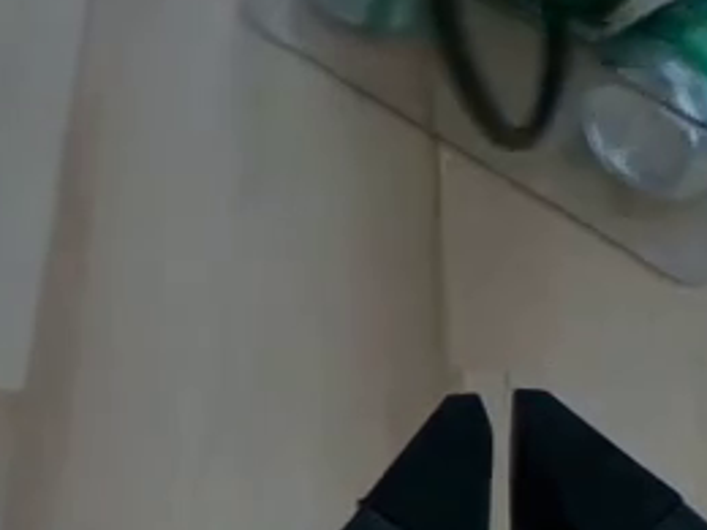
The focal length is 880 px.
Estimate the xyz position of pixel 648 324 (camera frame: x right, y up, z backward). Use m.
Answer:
(0.110, -0.022, -0.326)

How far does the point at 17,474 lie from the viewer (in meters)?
0.271

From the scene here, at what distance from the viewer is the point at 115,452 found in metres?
0.278

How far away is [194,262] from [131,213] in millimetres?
29

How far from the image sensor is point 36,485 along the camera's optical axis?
0.888 ft

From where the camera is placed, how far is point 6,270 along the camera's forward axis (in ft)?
0.979

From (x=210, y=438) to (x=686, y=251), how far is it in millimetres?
196

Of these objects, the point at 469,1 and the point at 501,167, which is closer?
the point at 501,167

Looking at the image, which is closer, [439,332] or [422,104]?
[439,332]

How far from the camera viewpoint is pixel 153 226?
12.34 inches

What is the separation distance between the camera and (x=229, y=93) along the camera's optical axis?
1.122 ft

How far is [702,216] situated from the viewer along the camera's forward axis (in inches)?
13.84

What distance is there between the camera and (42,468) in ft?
0.895

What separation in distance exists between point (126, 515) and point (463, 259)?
14.6cm

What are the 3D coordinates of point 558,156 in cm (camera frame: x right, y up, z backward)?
(8.3, 4.4, -35.3)

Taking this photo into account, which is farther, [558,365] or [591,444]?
[558,365]

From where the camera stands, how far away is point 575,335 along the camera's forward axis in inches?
12.59

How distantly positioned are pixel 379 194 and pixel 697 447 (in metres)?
0.147

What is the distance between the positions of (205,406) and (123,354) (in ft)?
0.105

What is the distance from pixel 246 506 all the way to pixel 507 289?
0.121 meters

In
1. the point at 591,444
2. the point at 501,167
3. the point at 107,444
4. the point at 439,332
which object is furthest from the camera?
the point at 501,167

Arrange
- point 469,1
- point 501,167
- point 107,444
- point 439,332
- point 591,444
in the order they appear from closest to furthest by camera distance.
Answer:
1. point 591,444
2. point 107,444
3. point 439,332
4. point 501,167
5. point 469,1

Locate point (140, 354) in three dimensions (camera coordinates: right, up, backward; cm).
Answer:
(-7.0, -3.0, -29.3)
